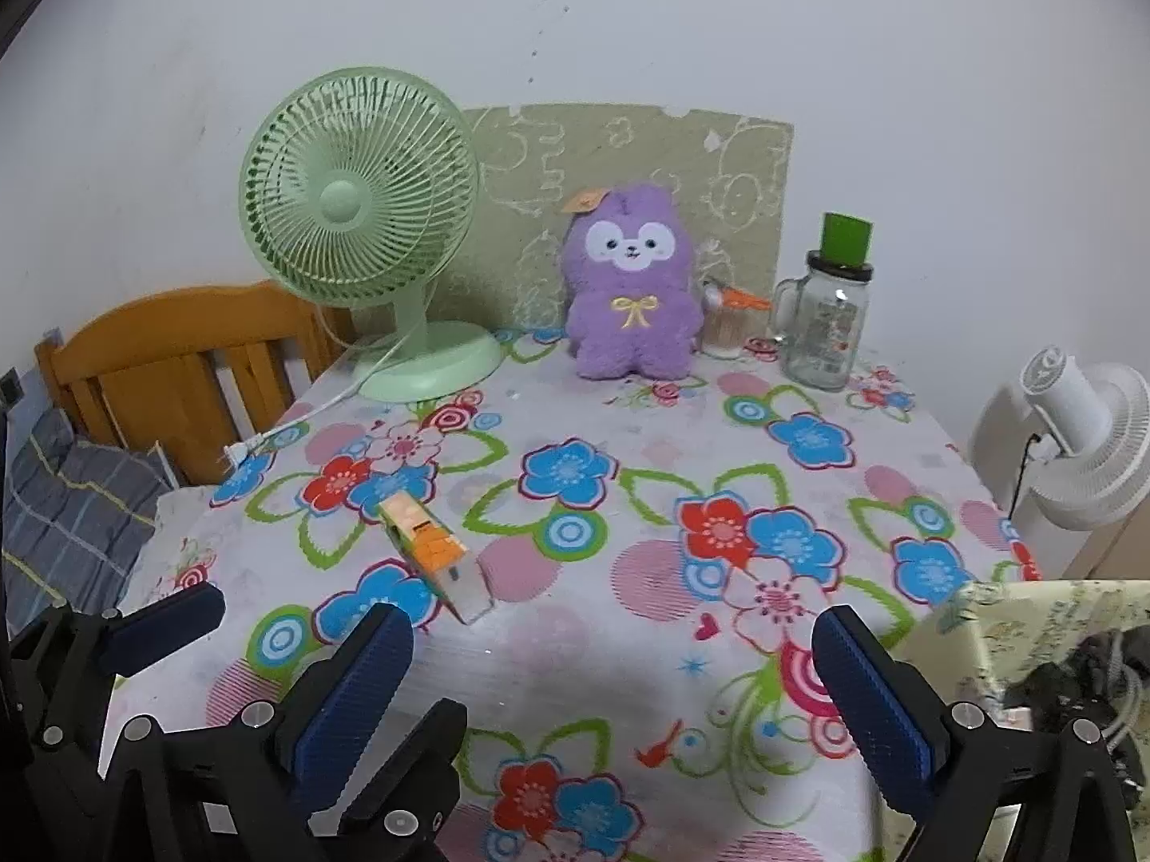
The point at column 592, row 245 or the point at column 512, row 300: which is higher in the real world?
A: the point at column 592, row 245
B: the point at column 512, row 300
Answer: A: the point at column 592, row 245
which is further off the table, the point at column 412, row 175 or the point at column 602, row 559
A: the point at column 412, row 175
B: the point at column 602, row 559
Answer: A: the point at column 412, row 175
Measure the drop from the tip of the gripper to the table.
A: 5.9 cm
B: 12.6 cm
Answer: B: 12.6 cm
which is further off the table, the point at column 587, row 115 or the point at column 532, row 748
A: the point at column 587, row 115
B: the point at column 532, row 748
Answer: A: the point at column 587, row 115
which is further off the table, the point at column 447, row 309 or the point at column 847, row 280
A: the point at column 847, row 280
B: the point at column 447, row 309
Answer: A: the point at column 847, row 280
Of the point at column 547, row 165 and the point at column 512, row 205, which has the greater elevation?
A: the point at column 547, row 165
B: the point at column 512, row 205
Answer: A: the point at column 547, row 165
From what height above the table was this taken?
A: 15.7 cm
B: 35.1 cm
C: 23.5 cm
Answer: C: 23.5 cm
